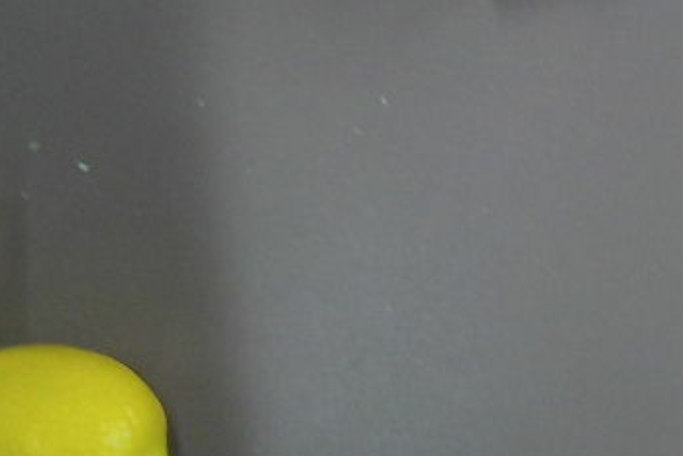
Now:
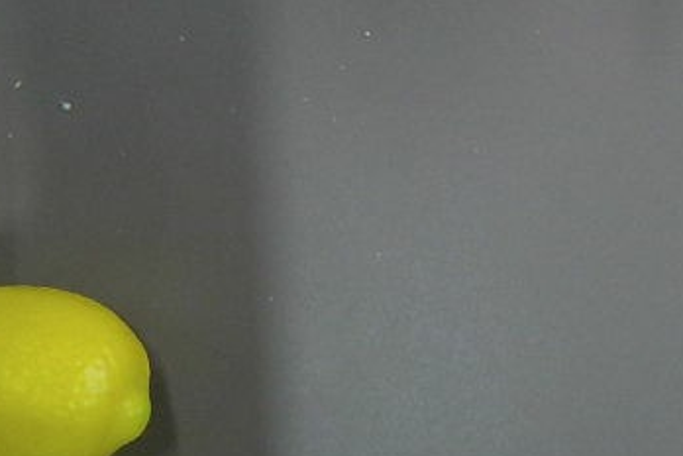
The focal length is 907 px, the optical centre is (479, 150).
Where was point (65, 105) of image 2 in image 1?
[82, 166]
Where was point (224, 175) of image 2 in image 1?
[239, 236]
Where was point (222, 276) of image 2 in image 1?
[234, 331]
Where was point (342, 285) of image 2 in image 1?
[350, 341]
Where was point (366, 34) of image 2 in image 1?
[381, 103]
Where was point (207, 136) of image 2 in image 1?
[222, 198]
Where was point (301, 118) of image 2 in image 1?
[316, 182]
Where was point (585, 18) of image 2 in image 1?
[590, 93]
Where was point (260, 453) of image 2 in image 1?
out of view
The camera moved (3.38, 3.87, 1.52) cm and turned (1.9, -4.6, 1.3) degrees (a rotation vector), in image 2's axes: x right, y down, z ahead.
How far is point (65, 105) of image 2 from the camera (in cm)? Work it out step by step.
Same point in image 1: (82, 166)
Lens distortion: small
Corrected for the turn = (82, 166) rotated by (-1.9, 4.6, -1.3) degrees = (166, 203)
Parallax in x = 166 - 65 = 101 px
Pixels from centre = 166 - 479 = -313 px
Depth = (focal length * move right - pixels from centre * move ahead) / parallax = (907 * 3.38 - (-313) * 1.52) / 101 = (3065.66 - (-475.76)) / 101 = 3541.42 / 101 = 35.1 cm
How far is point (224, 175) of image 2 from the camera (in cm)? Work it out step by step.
Same point in image 1: (239, 236)
Lens distortion: small
Corrected for the turn = (239, 236) rotated by (-1.9, 4.6, -1.3) degrees = (317, 269)
Parallax in y = 269 - 175 = 94 px
Pixels from centre = 269 - 150 = 119 px
Depth = (focal length * move down - pixels from centre * move ahead) / parallax = (907 * 3.87 - 119 * 1.52) / 94 = (3510.09 - 180.88) / 94 = 3329.21 / 94 = 35.4 cm
